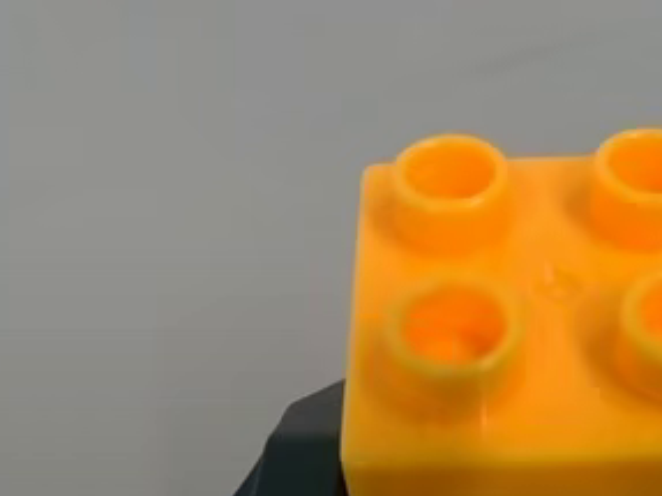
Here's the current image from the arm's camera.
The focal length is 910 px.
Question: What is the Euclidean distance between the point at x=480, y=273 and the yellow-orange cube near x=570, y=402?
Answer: The real-world distance between the point at x=480, y=273 and the yellow-orange cube near x=570, y=402 is approximately 1.4 cm.

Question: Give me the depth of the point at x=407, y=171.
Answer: The distance from the camera to the point at x=407, y=171 is 7.7 cm.

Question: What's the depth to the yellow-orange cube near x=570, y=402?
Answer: The yellow-orange cube near x=570, y=402 appears at a camera distance of 6.3 cm.

